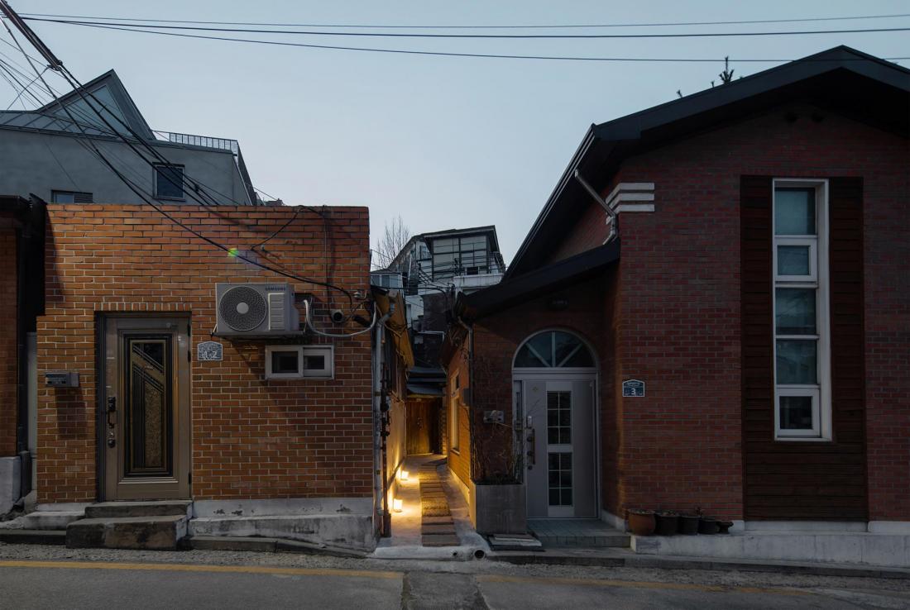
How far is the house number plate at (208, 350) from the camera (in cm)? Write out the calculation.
Endpoints: (196, 351), (223, 351)
True size ≈ 31.1 cm
Size in pixels = 223 − 196 = 27 px
Focal length ≈ 660 px
Distance from the camera = focal length × true size / size in pixels = 660 × 31.1 / 27 = 760.2 cm
